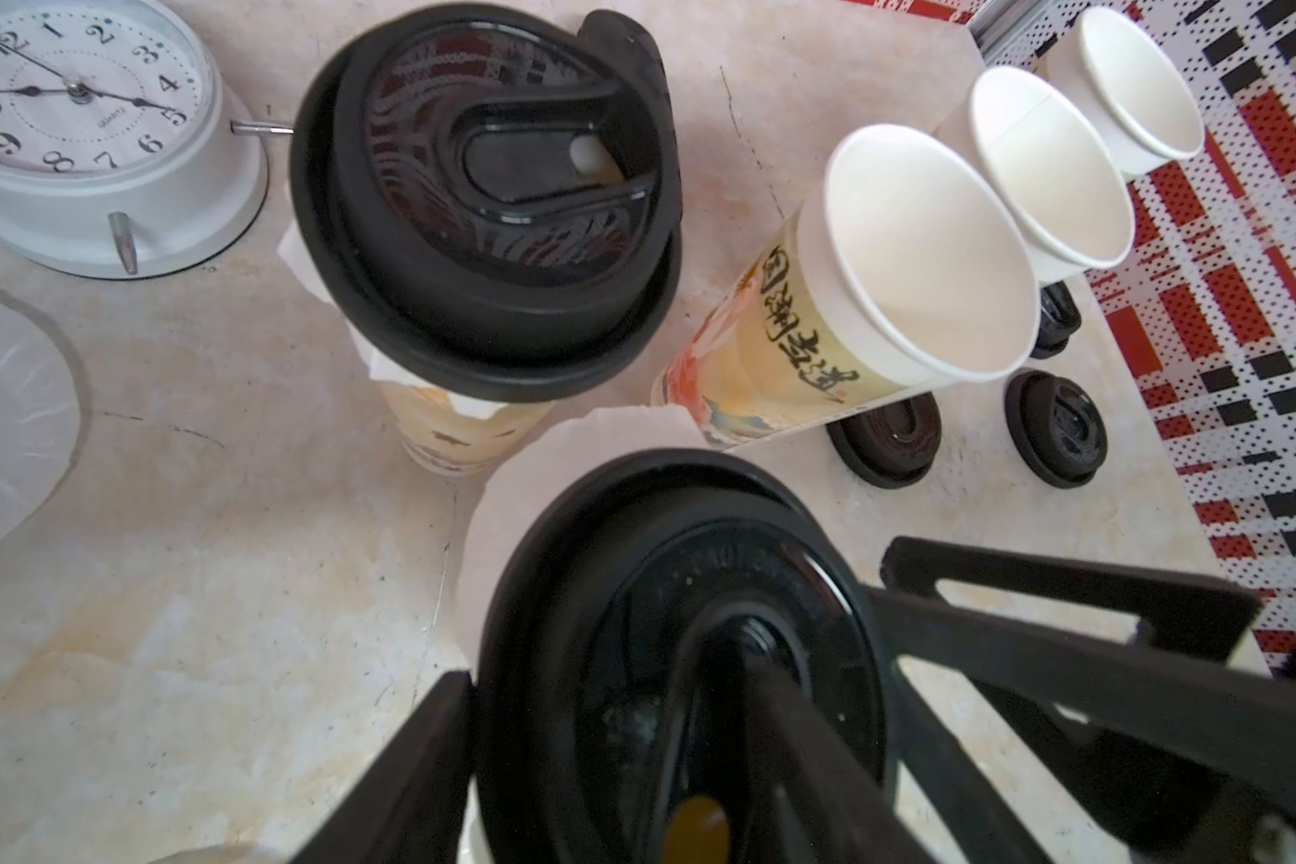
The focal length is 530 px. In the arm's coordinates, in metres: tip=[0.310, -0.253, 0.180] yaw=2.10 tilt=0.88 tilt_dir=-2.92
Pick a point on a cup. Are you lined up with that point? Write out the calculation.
Cup: pixel (838, 319)
Where the gripper would land if it went straight down: (608, 695)
Offset right in the picture ≈ 0.081 m
Offset up in the picture ≈ 0.091 m
Picture right, in the arm's axes = (cos(yaw), sin(yaw)) = (cos(2.10), sin(2.10)) = (-0.505, 0.863)
Picture up, in the arm's axes = (-sin(yaw), cos(yaw)) = (-0.863, -0.505)
Move = offset right × picture right + offset up × picture up = 0.081 × (-0.505, 0.863) + 0.091 × (-0.863, -0.505) = (-0.119, 0.024) m
Target = tip + move = (0.310, -0.253) + (-0.119, 0.024) = (0.191, -0.229) m
Length of the move = √((-0.119)² + 0.024²) = 0.121 m
Lined up (within 0.02 m)? 0.121 ≥ 0.02, so no
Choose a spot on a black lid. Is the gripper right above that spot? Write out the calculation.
Black lid: pixel (885, 441)
Where the gripper would land if it went straight down: (608, 695)
Offset right in the picture ≈ 0.243 m
Offset up in the picture ≈ 0.106 m
Picture right, in the arm's axes = (cos(yaw), sin(yaw)) = (cos(2.10), sin(2.10)) = (-0.505, 0.863)
Picture up, in the arm's axes = (-sin(yaw), cos(yaw)) = (-0.863, -0.505)
Move = offset right × picture right + offset up × picture up = 0.243 × (-0.505, 0.863) + 0.106 × (-0.863, -0.505) = (-0.214, 0.156) m
Target = tip + move = (0.310, -0.253) + (-0.214, 0.156) = (0.096, -0.097) m
Length of the move = √((-0.214)² + 0.156²) = 0.265 m
Lined up (within 0.02 m)? 0.265 ≥ 0.02, so no
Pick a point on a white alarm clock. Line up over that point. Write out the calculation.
White alarm clock: pixel (67, 100)
Where the gripper would land if it went straight down: (608, 695)
Offset right in the picture ≈ -0.189 m
Offset up in the picture ≈ 0.198 m
Picture right, in the arm's axes = (cos(yaw), sin(yaw)) = (cos(2.10), sin(2.10)) = (-0.505, 0.863)
Picture up, in the arm's axes = (-sin(yaw), cos(yaw)) = (-0.863, -0.505)
Move = offset right × picture right + offset up × picture up = -0.189 × (-0.505, 0.863) + 0.198 × (-0.863, -0.505) = (-0.075, -0.263) m
Target = tip + move = (0.310, -0.253) + (-0.075, -0.263) = (0.235, -0.516) m
Length of the move = √((-0.075)² + (-0.263)²) = 0.273 m
Lined up before moving (within 0.02 m)? 0.273 ≥ 0.02, so no
